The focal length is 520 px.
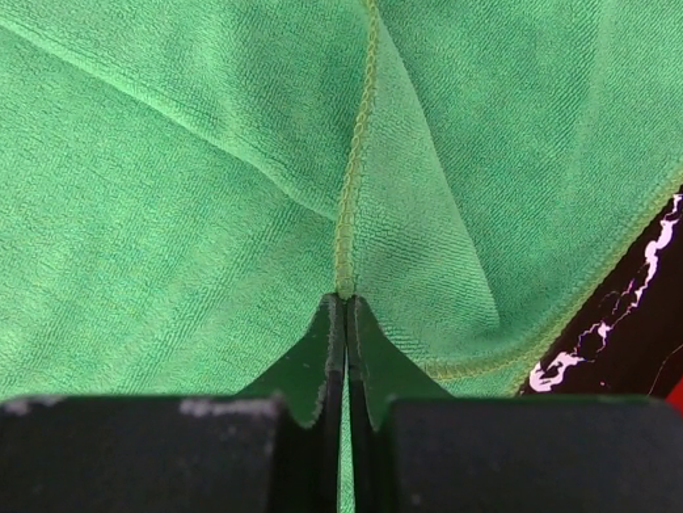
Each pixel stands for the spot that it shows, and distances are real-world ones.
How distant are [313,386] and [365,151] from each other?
3.74 inches

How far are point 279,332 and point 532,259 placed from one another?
10.0 centimetres

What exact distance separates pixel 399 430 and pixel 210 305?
16.7cm

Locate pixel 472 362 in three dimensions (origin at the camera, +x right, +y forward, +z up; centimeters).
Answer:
(4.9, 19.0, -3.9)

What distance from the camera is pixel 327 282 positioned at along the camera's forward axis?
19.4 cm

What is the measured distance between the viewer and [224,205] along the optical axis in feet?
0.60

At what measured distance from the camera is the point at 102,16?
16.1cm

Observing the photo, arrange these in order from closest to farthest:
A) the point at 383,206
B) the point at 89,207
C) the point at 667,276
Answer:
the point at 383,206 → the point at 89,207 → the point at 667,276

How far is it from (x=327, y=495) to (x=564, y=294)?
16.2 centimetres

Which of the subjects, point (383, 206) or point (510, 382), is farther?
point (510, 382)

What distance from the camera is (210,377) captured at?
201 mm

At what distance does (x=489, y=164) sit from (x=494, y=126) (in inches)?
0.54

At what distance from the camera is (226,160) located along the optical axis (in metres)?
0.18

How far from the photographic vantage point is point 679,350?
21.2 cm

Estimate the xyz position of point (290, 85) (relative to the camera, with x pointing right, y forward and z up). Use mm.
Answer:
(-17, 170, 57)

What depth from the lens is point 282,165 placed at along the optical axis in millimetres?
172

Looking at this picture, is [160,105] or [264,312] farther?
[264,312]

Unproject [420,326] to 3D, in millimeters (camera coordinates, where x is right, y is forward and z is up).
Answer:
(27, 179, -24)

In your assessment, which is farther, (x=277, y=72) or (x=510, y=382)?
(x=510, y=382)

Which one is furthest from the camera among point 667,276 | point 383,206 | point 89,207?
point 667,276

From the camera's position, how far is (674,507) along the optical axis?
30 mm

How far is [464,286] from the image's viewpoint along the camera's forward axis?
18.0 centimetres

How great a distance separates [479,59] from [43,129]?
151 millimetres
